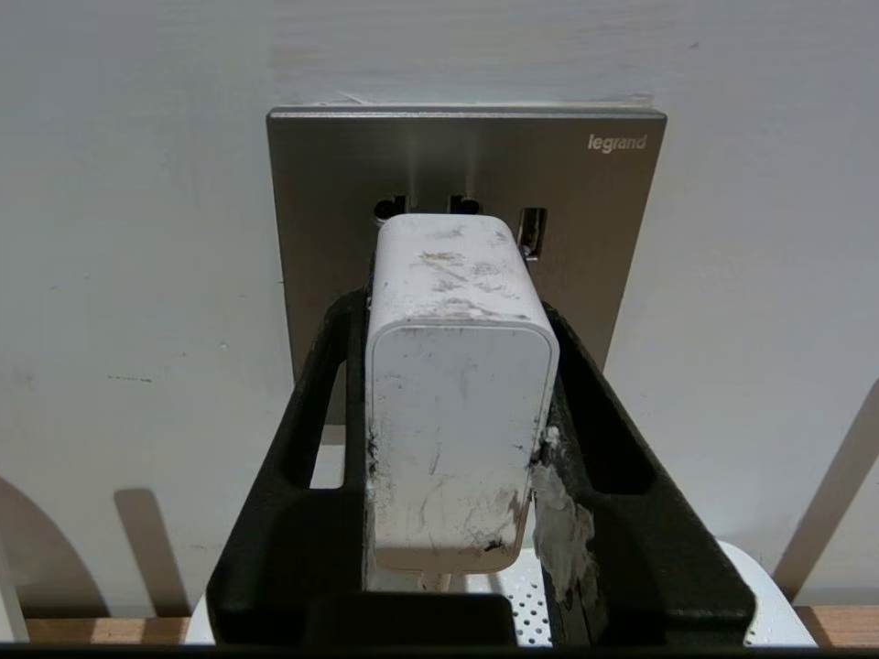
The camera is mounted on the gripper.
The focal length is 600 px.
Tell me if the adapter would slide into a 2.4 inches opening without touching the sides. Answer yes or no.
Yes
Hey, which is nearer the camera, the adapter or the wall socket? Tell me briefly.
Going with the adapter.
what's the real distance the wall socket to the adapter
In inches, please. A rough figure will do. Tell me briefly.
Around 3 inches.
